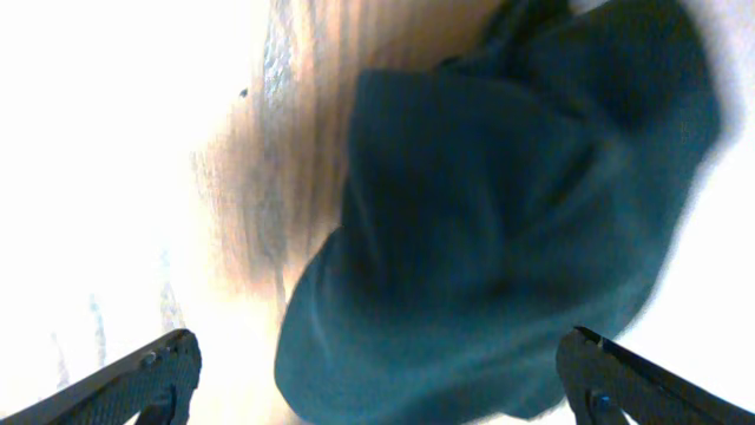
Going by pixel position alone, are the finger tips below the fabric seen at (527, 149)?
Yes.
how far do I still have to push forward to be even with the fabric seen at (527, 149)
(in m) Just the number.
0.060
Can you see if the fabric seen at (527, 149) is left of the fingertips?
No.
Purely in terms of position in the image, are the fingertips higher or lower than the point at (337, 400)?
Higher.
